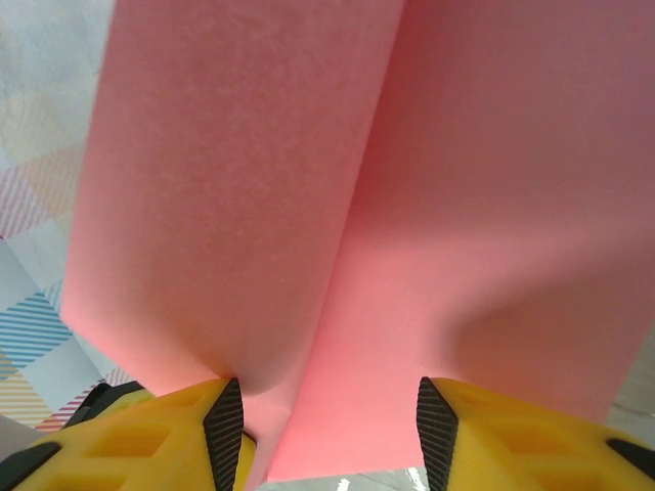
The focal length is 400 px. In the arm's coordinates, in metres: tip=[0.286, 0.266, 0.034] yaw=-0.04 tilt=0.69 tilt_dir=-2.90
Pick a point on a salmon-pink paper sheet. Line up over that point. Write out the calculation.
Salmon-pink paper sheet: at (485, 256)
Where the gripper would land: (378, 341)
Offset right in the picture ≈ 0.019 m
Offset up in the picture ≈ 0.037 m
Picture right, in the arm's axes = (cos(yaw), sin(yaw)) = (cos(-0.04), sin(-0.04)) = (0.999, -0.040)
Picture up, in the arm's axes = (-sin(yaw), cos(yaw)) = (0.040, 0.999)
Move = offset right × picture right + offset up × picture up = 0.019 × (0.999, -0.040) + 0.037 × (0.040, 0.999) = (0.020, 0.036) m
Goal = tip + move = (0.286, 0.266) + (0.020, 0.036) = (0.306, 0.302) m
Distance to move = √(0.020² + 0.036²) = 0.041 m
Lined up already (within 0.02 m)? 0.041 ≥ 0.02, so no
